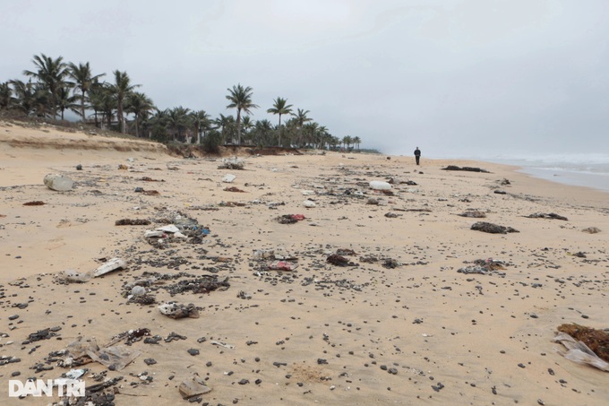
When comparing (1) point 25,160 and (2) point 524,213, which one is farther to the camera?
(1) point 25,160

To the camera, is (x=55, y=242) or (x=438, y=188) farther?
(x=438, y=188)

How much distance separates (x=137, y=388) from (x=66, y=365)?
72cm

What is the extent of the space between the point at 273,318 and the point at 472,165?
44.3m

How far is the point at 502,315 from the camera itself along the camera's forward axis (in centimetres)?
429

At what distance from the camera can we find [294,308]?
432cm

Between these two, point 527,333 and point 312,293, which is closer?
point 527,333

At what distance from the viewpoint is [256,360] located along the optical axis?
10.7 feet

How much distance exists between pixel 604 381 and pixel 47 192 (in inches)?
492

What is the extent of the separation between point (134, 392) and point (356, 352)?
6.48 ft

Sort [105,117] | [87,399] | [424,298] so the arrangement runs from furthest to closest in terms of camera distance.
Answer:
1. [105,117]
2. [424,298]
3. [87,399]

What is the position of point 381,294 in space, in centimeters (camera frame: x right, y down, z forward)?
(106, 126, 482)

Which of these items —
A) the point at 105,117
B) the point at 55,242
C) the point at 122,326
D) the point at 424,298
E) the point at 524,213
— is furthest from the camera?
the point at 105,117

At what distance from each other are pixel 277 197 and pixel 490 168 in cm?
3332

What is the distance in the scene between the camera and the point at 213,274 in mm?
5273

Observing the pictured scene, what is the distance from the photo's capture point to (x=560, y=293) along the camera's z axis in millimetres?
4953

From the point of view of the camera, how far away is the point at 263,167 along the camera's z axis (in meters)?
26.1

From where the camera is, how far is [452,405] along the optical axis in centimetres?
279

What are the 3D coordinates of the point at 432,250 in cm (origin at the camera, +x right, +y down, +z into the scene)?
(255, 95, 702)

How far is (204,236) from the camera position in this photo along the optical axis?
23.8 feet

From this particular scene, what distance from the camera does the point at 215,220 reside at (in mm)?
8625

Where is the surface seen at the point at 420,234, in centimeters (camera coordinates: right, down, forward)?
(273, 74, 824)

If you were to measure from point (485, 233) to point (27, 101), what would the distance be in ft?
207
